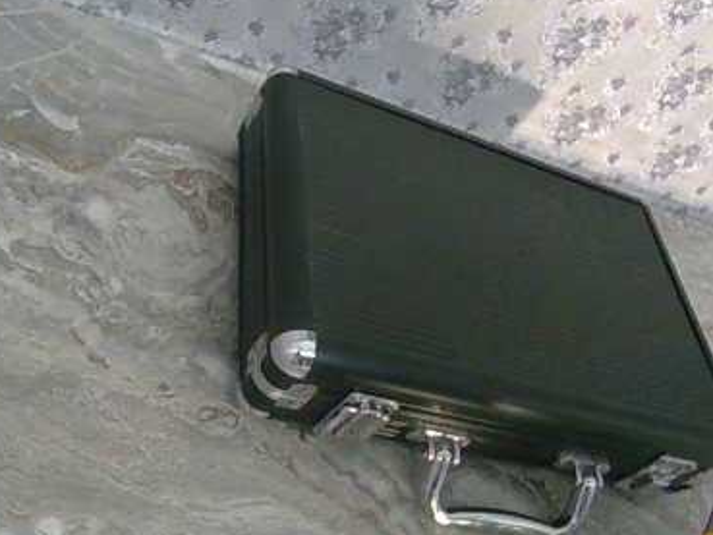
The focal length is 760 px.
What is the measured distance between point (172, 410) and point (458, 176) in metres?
0.221

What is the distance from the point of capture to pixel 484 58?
59.9cm

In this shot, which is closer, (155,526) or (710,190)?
(155,526)

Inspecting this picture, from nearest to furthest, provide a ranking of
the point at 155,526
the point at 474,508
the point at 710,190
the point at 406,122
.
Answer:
1. the point at 155,526
2. the point at 474,508
3. the point at 406,122
4. the point at 710,190

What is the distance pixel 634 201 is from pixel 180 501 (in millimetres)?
389

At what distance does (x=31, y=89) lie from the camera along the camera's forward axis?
424 millimetres

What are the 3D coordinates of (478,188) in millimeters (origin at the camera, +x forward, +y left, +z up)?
(464, -72, 47)

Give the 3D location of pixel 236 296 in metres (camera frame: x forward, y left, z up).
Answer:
(0.408, 0.065, -0.016)

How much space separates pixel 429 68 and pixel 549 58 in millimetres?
94

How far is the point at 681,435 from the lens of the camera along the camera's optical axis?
16.67 inches

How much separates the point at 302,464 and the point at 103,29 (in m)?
0.311

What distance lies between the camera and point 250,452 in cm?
35.5

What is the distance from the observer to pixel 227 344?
38.6 centimetres

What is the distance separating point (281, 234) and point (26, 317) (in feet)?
0.411

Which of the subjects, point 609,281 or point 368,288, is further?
point 609,281

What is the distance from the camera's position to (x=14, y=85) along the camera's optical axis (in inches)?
16.52

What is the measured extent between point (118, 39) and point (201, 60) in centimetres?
5.8

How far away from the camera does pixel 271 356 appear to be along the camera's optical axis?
330 mm

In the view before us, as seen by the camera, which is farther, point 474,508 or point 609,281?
point 609,281

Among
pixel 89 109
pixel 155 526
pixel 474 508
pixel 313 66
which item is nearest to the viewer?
pixel 155 526

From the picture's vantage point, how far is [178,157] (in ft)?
1.479

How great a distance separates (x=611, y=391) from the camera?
0.412m

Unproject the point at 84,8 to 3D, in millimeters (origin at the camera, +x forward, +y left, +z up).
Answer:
(512, 188, 178)
